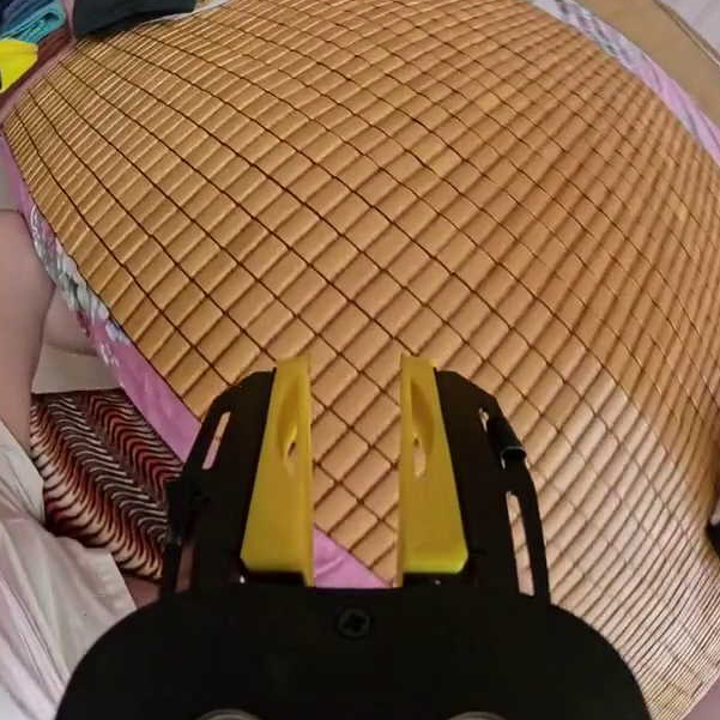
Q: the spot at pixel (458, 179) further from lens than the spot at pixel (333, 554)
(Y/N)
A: Y
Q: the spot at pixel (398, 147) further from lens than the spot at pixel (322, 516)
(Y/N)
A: Y
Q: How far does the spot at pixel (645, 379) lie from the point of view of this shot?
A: ~14.0 inches
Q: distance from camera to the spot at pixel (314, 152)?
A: ~14.4 inches
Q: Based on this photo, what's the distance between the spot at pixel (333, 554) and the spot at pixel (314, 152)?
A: ~18.1 inches
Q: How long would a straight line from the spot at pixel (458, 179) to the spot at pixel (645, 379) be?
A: ~14.1 inches
